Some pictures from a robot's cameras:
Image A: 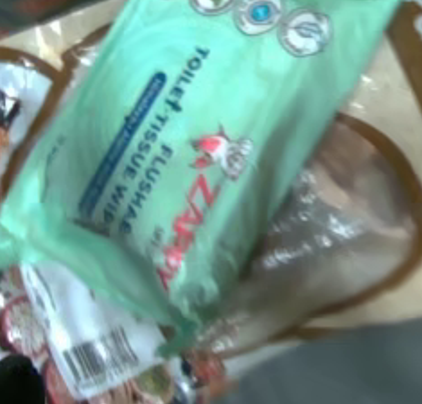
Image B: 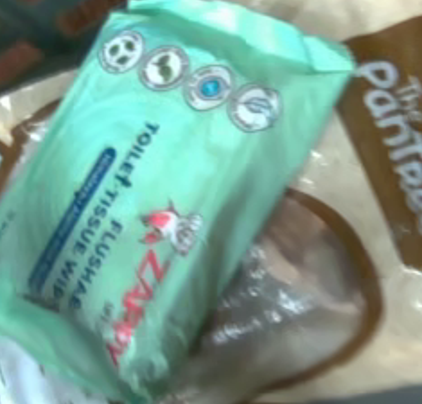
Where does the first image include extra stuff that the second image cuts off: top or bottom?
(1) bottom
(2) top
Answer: (1)
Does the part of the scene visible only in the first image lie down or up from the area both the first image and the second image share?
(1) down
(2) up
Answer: (1)
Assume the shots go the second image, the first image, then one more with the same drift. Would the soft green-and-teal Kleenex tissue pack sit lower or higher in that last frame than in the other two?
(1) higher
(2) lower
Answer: (1)
